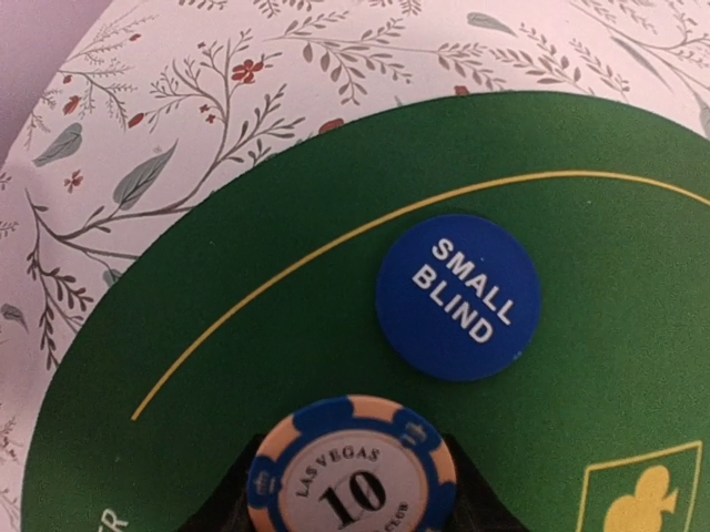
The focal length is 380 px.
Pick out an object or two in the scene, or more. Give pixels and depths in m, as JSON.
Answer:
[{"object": "blue SMALL BLIND disc", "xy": [457, 297], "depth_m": 0.102}]

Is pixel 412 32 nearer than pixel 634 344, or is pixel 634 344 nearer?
pixel 634 344

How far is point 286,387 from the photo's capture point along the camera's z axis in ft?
0.335

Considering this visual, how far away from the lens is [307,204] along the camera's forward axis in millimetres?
116

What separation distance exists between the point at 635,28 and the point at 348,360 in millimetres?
218

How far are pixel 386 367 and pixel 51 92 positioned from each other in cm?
21.5

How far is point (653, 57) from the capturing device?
130 millimetres

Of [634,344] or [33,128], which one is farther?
[33,128]

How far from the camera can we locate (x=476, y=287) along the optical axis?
0.337ft

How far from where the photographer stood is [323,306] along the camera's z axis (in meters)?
0.107

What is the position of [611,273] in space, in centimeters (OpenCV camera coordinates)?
(8.6, 0.4, 10.4)

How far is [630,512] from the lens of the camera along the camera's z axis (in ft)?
0.273

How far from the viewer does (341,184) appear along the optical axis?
4.61 inches

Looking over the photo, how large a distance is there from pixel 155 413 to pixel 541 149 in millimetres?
156

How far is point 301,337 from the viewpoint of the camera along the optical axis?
0.106 metres

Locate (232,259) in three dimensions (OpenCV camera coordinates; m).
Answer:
(-0.037, 0.000, 0.113)

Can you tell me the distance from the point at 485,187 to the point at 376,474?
90mm
